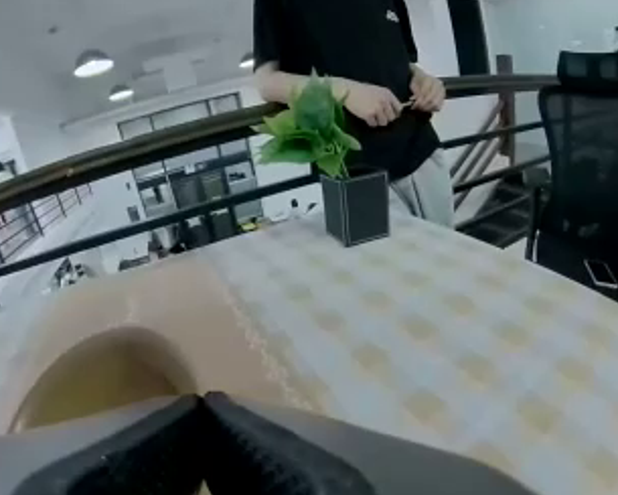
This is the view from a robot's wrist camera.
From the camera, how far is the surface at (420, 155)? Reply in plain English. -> The surface at (420, 155) sits about 738 millimetres away.
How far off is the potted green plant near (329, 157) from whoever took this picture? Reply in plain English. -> Close to 418 millimetres.
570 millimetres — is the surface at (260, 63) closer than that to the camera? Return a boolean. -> False
